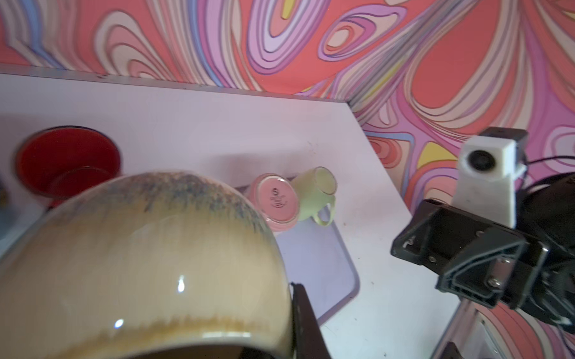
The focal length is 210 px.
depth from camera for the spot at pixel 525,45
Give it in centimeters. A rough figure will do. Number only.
52

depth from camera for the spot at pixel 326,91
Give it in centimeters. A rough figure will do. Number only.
77

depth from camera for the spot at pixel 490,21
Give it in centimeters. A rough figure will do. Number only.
56

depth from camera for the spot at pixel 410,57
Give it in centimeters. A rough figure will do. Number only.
71

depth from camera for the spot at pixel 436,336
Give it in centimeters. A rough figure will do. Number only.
53

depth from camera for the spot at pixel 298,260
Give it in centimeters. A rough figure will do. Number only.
42

